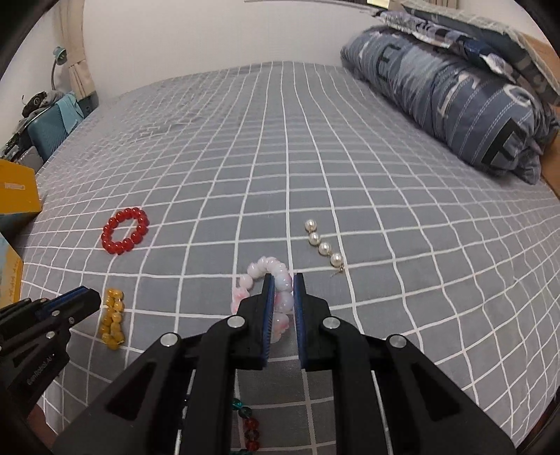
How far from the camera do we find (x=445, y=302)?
0.153 meters

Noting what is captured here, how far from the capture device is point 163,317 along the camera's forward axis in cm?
14.9

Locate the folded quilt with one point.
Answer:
(455, 91)

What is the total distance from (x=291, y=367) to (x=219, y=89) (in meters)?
0.863

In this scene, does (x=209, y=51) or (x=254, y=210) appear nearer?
(x=254, y=210)

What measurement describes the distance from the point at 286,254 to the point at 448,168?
1.168 feet

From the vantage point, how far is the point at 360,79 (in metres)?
0.722

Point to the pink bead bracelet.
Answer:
(283, 281)

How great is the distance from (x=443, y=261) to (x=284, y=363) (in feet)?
0.599

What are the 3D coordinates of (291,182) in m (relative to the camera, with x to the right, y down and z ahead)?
(0.007, -0.057, 0.269)

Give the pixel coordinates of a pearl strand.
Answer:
(324, 245)

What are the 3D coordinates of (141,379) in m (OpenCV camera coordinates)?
(-0.045, 0.047, 0.043)

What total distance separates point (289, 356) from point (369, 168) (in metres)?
0.271

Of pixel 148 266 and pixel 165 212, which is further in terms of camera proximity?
pixel 165 212

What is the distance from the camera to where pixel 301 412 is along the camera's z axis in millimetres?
107

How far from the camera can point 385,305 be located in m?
0.160

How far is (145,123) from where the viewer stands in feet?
1.716

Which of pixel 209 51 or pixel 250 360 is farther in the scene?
pixel 209 51

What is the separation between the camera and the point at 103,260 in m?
0.181

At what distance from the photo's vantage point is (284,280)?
121 millimetres
